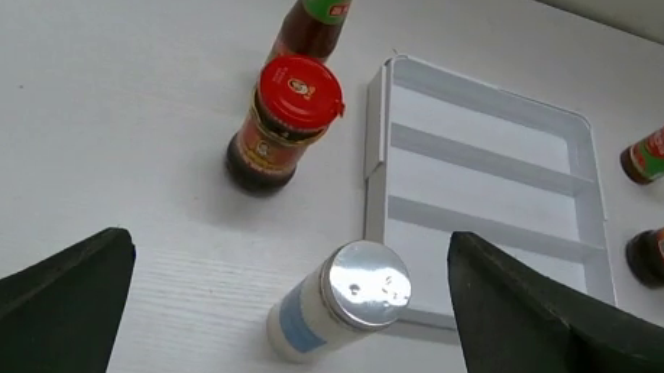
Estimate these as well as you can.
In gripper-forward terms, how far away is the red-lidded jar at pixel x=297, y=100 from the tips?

roughly 0.230 m

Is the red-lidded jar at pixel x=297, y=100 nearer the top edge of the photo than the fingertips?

yes

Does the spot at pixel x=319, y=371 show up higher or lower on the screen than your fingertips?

lower

